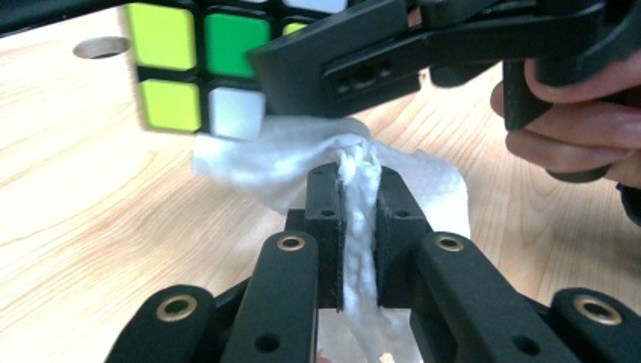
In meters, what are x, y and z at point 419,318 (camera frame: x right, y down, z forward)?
(0.022, 0.030, 0.072)

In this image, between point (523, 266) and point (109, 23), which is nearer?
point (523, 266)

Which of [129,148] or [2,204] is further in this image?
[129,148]

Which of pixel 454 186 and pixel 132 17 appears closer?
pixel 132 17

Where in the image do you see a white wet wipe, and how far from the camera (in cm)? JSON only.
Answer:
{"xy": [356, 188], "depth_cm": 9.5}

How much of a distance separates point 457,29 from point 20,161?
25.8 cm

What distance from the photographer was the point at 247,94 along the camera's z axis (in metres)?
0.09

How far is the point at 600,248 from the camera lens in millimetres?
183

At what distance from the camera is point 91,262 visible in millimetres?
161

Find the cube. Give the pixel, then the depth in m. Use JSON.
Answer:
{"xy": [197, 68], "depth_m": 0.086}

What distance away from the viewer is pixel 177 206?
0.614 feet

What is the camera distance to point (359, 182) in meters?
0.10

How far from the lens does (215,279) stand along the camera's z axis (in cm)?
15.8

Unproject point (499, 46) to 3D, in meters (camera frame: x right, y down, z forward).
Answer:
(0.037, -0.028, 0.066)

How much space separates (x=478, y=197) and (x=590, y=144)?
0.08 m

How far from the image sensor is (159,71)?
0.09 m

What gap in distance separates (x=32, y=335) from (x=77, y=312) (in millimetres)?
16

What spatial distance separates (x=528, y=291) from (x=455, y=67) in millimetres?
141

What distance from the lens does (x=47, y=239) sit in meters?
0.17
